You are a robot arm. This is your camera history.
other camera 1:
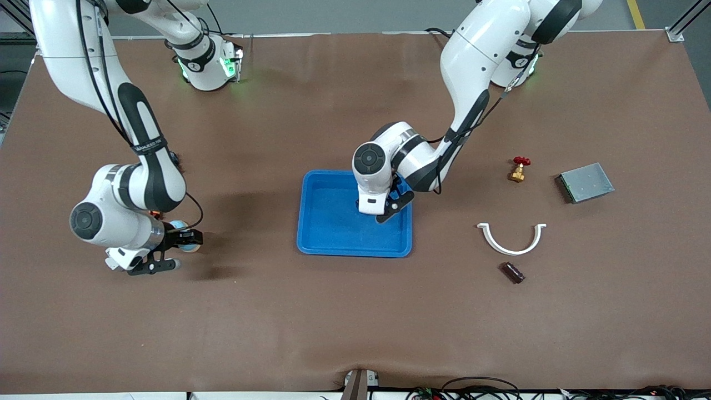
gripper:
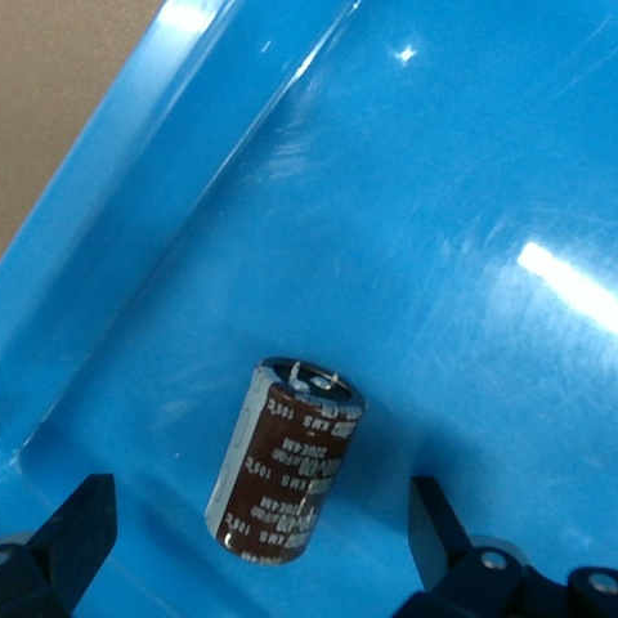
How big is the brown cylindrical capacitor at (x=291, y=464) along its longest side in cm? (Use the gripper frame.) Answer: 5.3 cm
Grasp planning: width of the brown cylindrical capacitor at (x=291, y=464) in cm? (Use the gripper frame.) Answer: 2.8 cm
